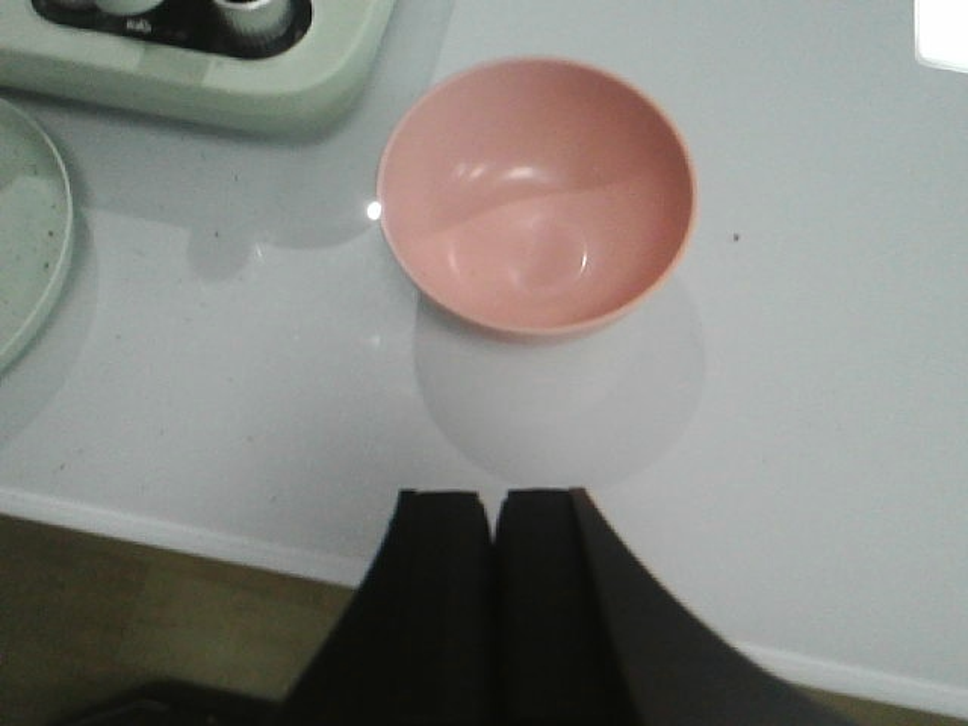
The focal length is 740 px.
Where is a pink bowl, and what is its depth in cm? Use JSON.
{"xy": [536, 180], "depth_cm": 35.6}
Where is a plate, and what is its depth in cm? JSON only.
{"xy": [35, 188], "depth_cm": 37.7}
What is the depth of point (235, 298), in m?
0.36
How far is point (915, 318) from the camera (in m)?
0.35
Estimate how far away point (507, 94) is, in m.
0.34
